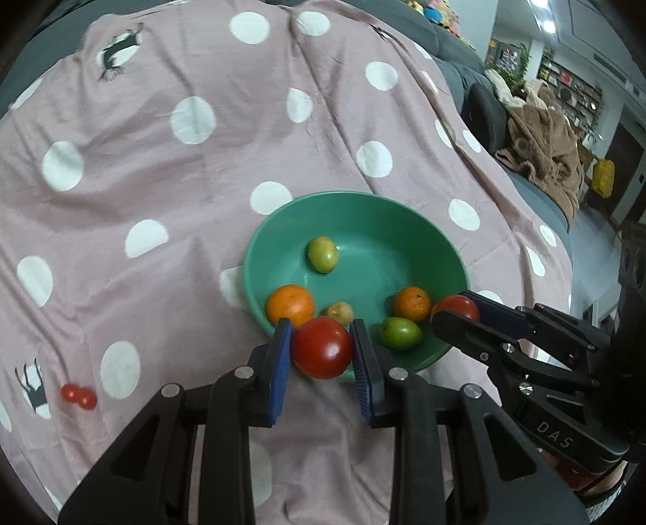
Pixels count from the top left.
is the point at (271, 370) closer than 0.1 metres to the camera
yes
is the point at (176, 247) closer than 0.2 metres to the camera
no
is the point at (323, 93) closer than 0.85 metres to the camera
yes
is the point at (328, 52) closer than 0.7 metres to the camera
yes
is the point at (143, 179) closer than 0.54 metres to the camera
yes
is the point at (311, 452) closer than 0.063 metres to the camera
no
